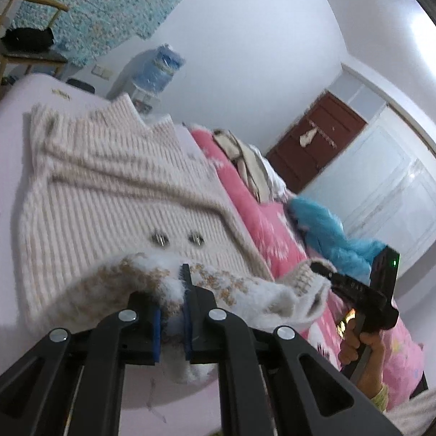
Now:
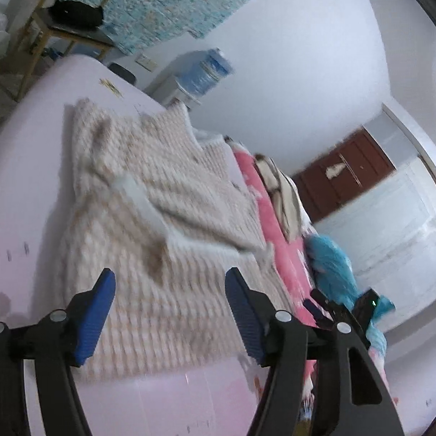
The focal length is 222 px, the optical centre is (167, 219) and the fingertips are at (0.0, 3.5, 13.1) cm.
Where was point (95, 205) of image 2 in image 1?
[48, 172]
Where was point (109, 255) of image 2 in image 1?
[62, 207]
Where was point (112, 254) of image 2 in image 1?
[64, 206]
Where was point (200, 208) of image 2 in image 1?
[147, 170]
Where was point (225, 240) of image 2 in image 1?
[179, 196]
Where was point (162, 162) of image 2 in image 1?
[108, 140]
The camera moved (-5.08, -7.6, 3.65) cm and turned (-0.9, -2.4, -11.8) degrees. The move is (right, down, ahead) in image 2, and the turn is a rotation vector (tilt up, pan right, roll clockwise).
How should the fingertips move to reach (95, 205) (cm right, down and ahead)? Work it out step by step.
Same point in image 1: (48, 172)
Lens distortion: too large to triangulate
Depth by eye ≈ 20.1 cm
Right of the camera ≈ -6.7 cm
Down from the camera ≈ -1.4 cm
Offset = (right, down, depth) − fingertips = (-6.7, -1.4, 20.1) − (0.0, 3.5, 13.1) = (-6.7, -4.9, 7.0) cm
Is that point where the fingertips would close? no
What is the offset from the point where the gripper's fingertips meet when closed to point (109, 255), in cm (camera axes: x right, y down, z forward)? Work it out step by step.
Same point in image 1: (62, 207)
Lens distortion: too large to triangulate
Depth by eye ≈ 19.6 cm
Right of the camera ≈ -5.3 cm
Down from the camera ≈ 3.3 cm
Offset = (right, down, depth) − fingertips = (-5.3, 3.3, 19.6) − (0.0, 3.5, 13.1) = (-5.3, -0.2, 6.5) cm
Is that point where the fingertips would close? no
